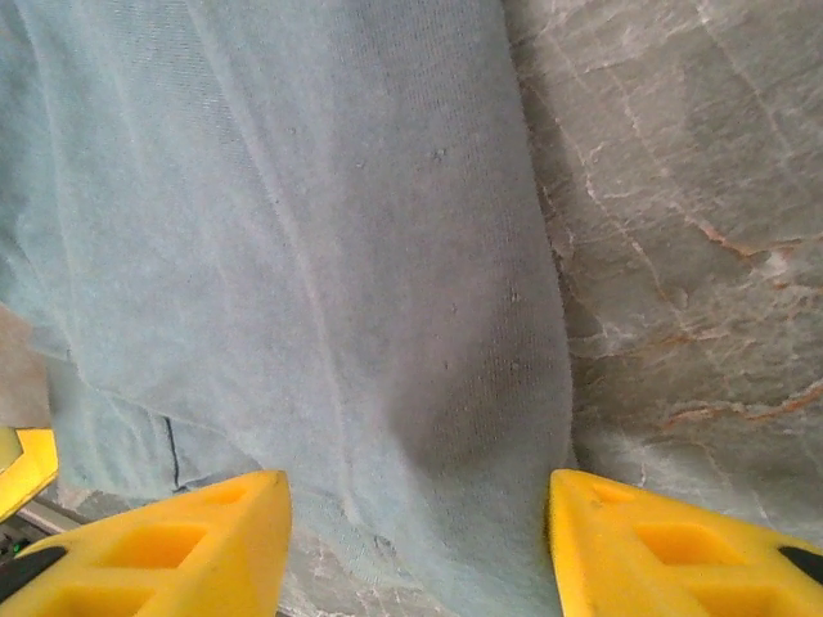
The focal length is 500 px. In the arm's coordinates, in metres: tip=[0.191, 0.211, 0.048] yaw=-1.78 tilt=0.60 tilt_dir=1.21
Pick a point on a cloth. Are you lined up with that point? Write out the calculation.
Cloth: at (275, 250)
Going straight down, the gripper lands at: (443, 467)
Offset right in the image ≈ -0.054 m
Offset up in the image ≈ 0.034 m
Image right, in the arm's axes = (cos(yaw), sin(yaw)) = (cos(-1.78), sin(-1.78)) = (-0.208, -0.978)
Image up, in the arm's axes = (-sin(yaw), cos(yaw)) = (0.978, -0.208)
Move = offset right × image right + offset up × image up = -0.054 × (-0.208, -0.978) + 0.034 × (0.978, -0.208) = (0.044, 0.046) m
Target = tip + move = (0.191, 0.211) + (0.044, 0.046) = (0.235, 0.257) m
Distance to move = √(0.044² + 0.046²) = 0.064 m
Lined up (within 0.02 m)? 0.064 ≥ 0.02, so no
